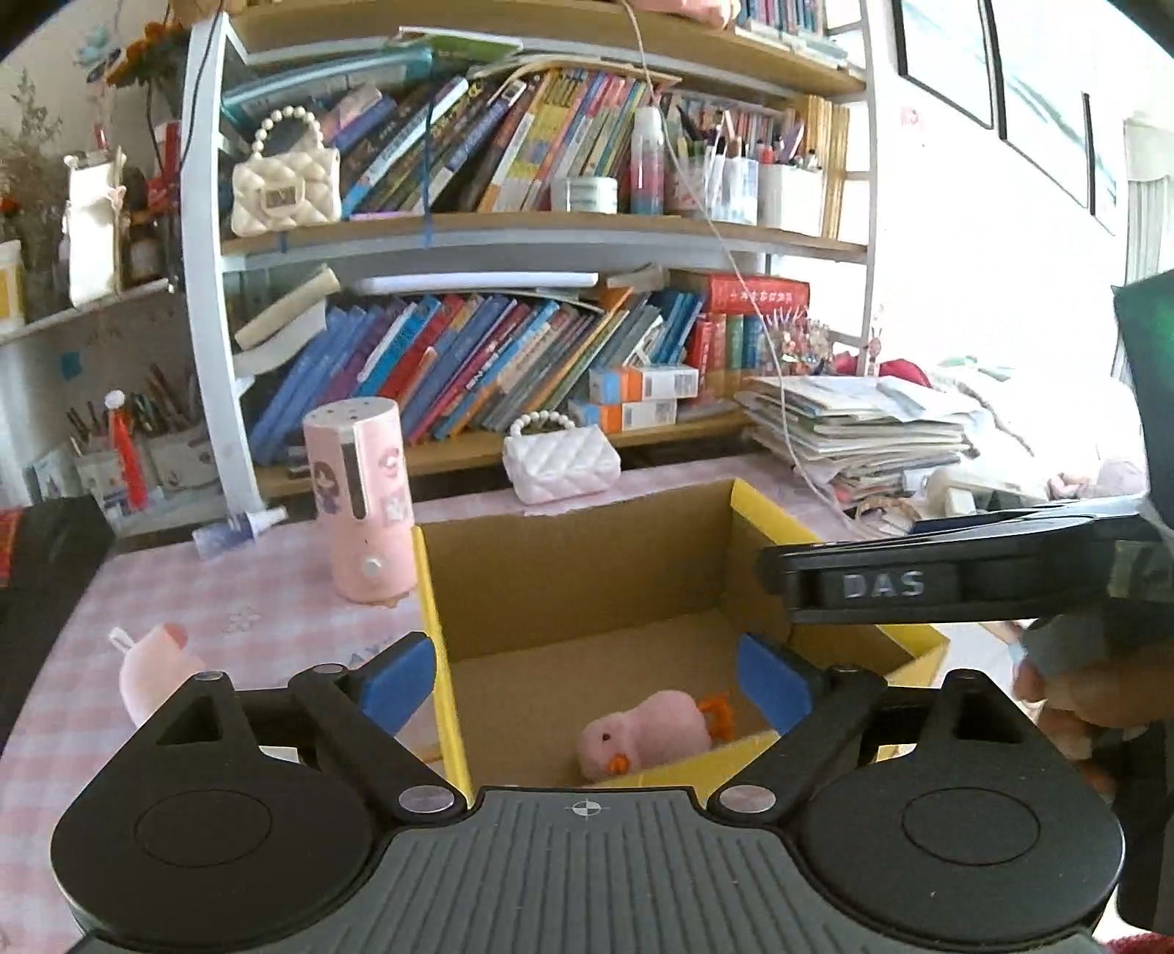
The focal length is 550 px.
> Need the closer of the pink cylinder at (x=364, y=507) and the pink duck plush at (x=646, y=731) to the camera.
When the pink cylinder at (x=364, y=507) and the pink duck plush at (x=646, y=731) are compared by distance to the camera, the closer is the pink duck plush.
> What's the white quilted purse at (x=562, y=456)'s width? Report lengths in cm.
The physical width of the white quilted purse at (x=562, y=456) comes out to 12.8cm.
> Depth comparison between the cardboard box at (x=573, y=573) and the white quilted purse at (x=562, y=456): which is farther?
Depth comparison of the cardboard box at (x=573, y=573) and the white quilted purse at (x=562, y=456): the farther is the white quilted purse.
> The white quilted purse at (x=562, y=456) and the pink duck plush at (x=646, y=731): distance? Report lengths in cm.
The vector from the white quilted purse at (x=562, y=456) to the pink duck plush at (x=646, y=731) has a length of 39.3cm.
